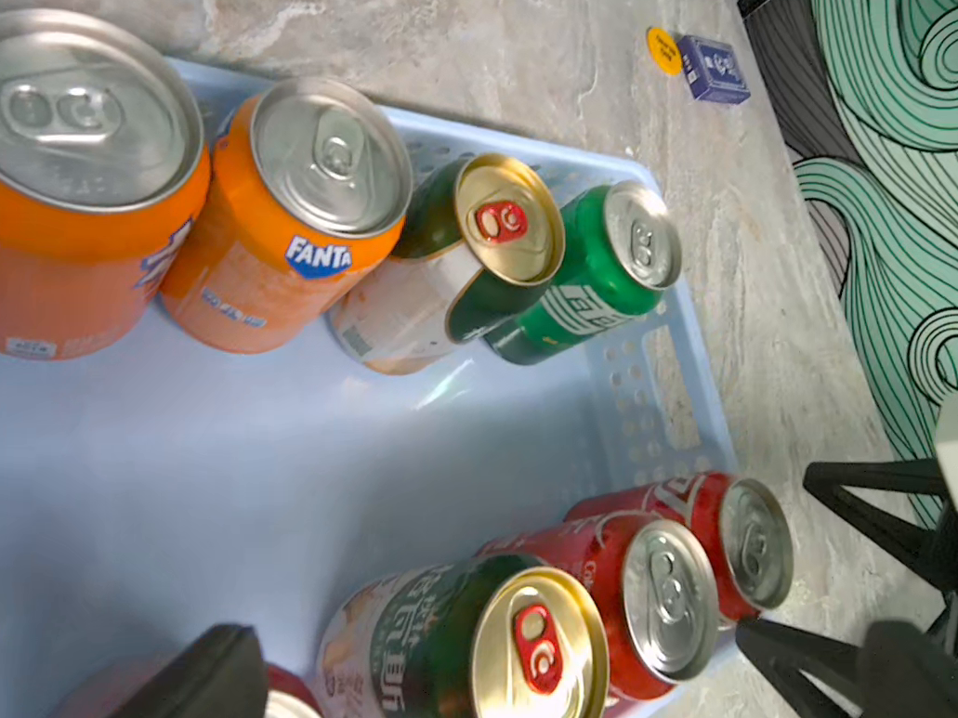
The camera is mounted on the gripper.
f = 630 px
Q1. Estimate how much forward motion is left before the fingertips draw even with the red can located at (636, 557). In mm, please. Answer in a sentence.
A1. Counting only the direction the gripper points, the red can located at (636, 557) is ahead of the jaw tips by 107 millimeters.

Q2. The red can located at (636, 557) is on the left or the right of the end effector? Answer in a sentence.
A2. With respect to the fingers, the red can located at (636, 557) is located on the right.

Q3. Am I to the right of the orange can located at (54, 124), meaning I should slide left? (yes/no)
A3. Yes.

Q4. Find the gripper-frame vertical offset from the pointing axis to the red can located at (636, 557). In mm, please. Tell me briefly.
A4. You'd move 100 millimeters down.

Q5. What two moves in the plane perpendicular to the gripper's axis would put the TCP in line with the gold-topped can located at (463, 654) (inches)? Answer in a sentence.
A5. It's 1.1 inches left and 3.1 inches down in the gripper's frame.

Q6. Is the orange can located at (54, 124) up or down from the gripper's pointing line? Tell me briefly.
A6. Go up.

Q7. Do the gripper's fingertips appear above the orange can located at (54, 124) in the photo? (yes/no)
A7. No.

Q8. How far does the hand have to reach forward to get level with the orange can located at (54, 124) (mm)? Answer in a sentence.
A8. Projected onto the approach axis, the distance from the fingertips to the orange can located at (54, 124) comes to 95 millimeters.

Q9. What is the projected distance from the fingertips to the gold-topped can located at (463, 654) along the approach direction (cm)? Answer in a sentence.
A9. The approach-axis offset between the TCP and the gold-topped can located at (463, 654) is 5.5 centimeters.

